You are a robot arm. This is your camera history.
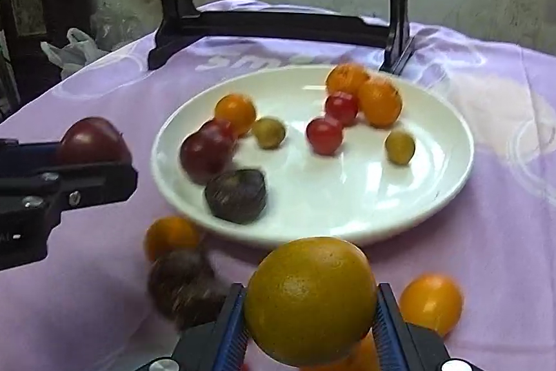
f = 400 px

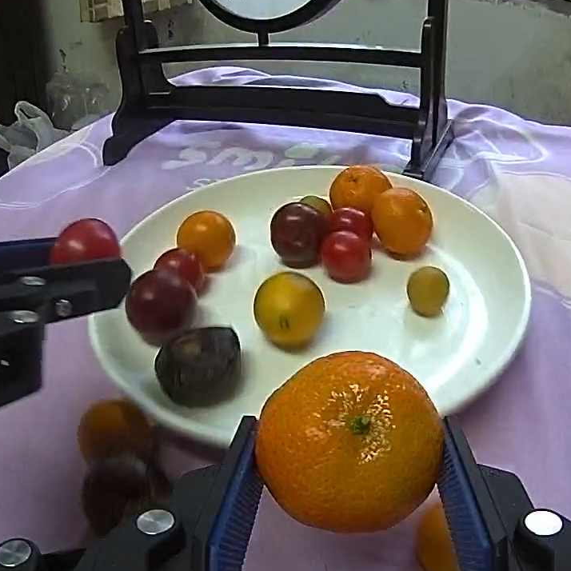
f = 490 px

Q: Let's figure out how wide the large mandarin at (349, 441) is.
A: roughly 42 mm
